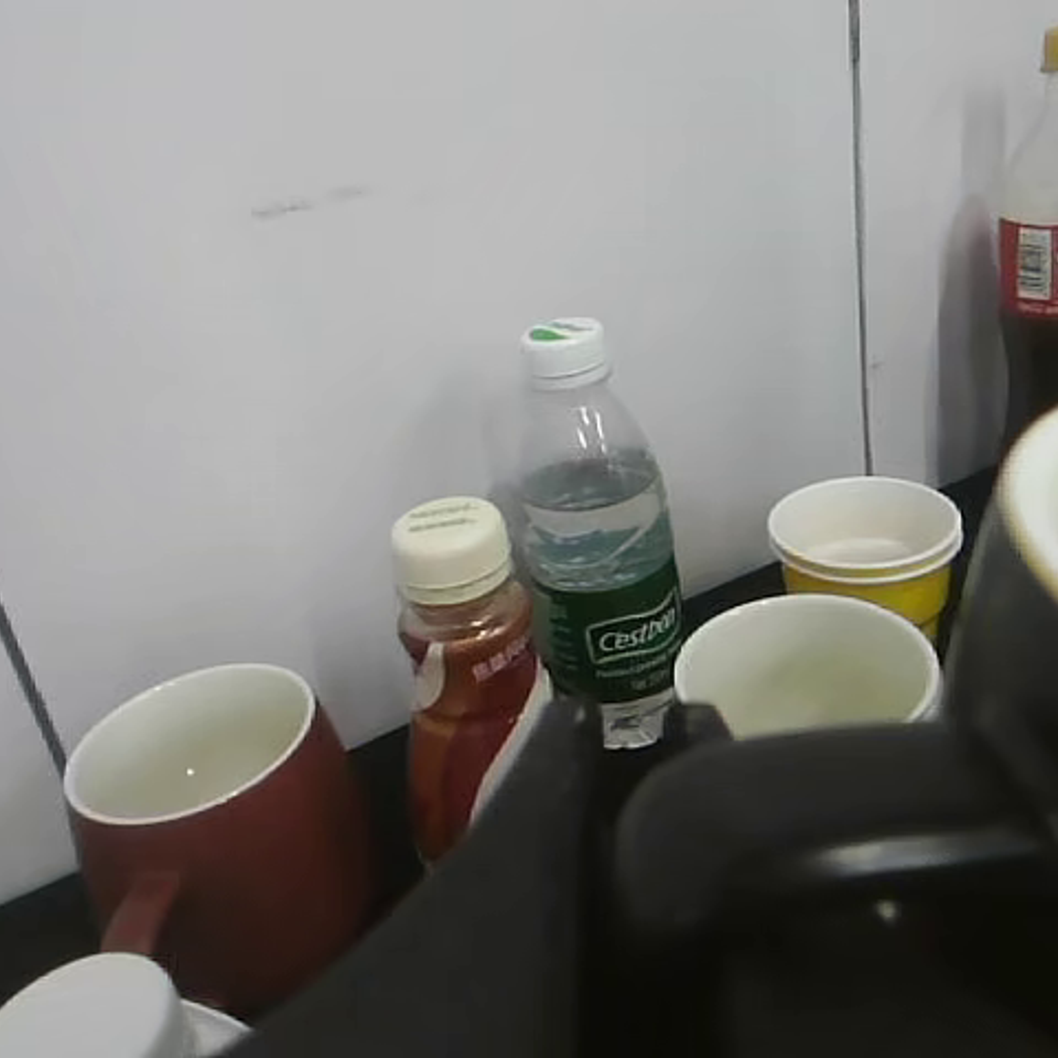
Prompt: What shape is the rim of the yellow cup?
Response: Its rim is round.

Prompt: Give me the depth of the dark-red mug at pixel <210, 827>. I need it in inches. Format: JSON
Response: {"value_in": 12.3}

Prompt: Checking: how far is the small brown bottle at pixel <466, 664> from my camera right now (inches)? Format: JSON
Response: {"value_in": 11.2}

Prompt: Teleop here, how wide is the small brown bottle at pixel <466, 664> so I can set the jaws (inches)? Format: JSON
Response: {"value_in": 1.3}

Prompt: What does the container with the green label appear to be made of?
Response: Clear plastic

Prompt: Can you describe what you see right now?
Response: I see drink bottles, a red mug and some cups on a dark surface against a pale wall, with dark gripper parts blurred in the foreground.

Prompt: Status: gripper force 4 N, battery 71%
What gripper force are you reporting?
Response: 4 N

